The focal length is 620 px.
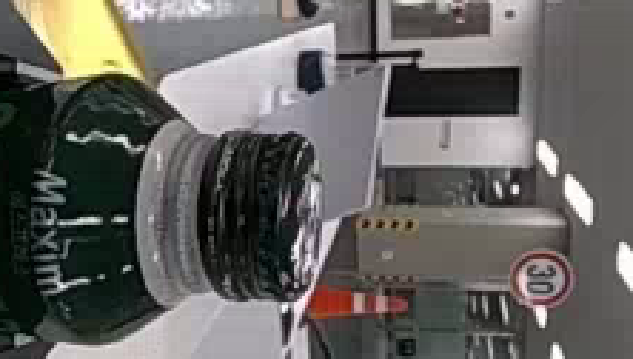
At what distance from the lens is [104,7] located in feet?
0.813

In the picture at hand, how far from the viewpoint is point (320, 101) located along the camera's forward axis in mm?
968

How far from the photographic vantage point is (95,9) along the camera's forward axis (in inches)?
9.52

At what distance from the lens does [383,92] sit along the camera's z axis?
87.4 cm

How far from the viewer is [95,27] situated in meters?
0.242

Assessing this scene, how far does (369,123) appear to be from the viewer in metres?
0.813

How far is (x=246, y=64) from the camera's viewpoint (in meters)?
0.994

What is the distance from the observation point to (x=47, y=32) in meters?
0.214
